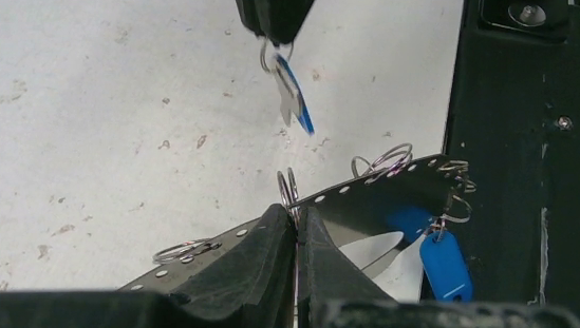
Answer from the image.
What's the camera depth reading for the surface at (278, 296) (millimetres)? Roughly is fine. Answer: Roughly 97 millimetres.
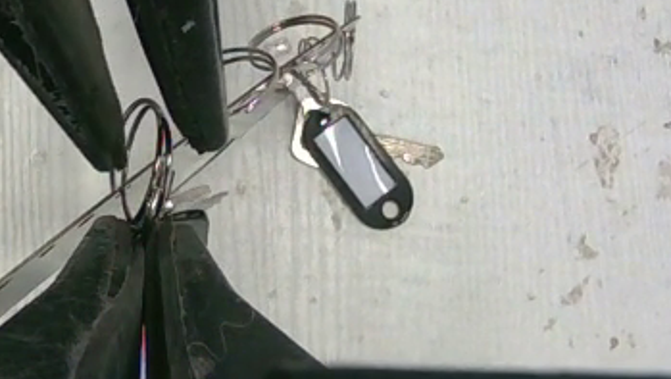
What's the camera depth reading for the surface at (633, 147) (millimetres)? Roughly is fine. Answer: Roughly 325 millimetres.
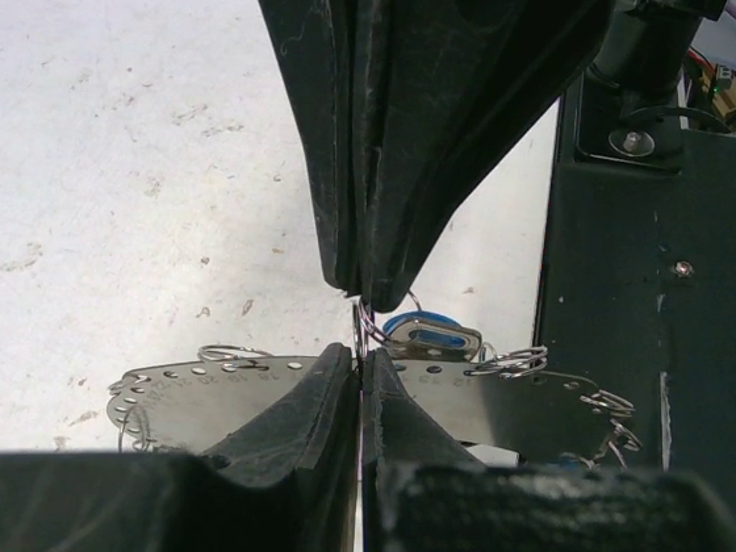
What's the camera depth reading for the surface at (732, 237) (millimetres)? Roughly is fine. Answer: Roughly 341 millimetres.
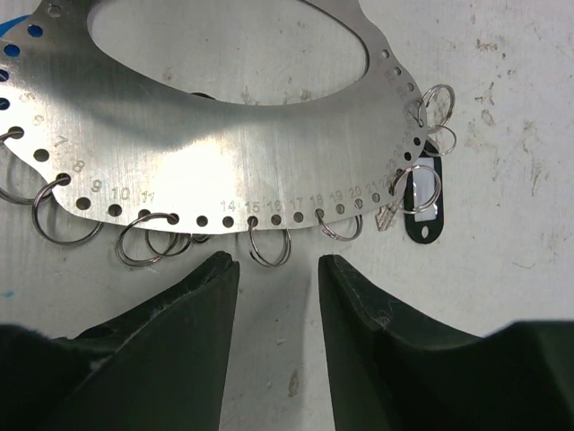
What's the camera depth reading for the surface at (300, 227) (millimetres)? Roughly is fine. Answer: Roughly 163 millimetres.
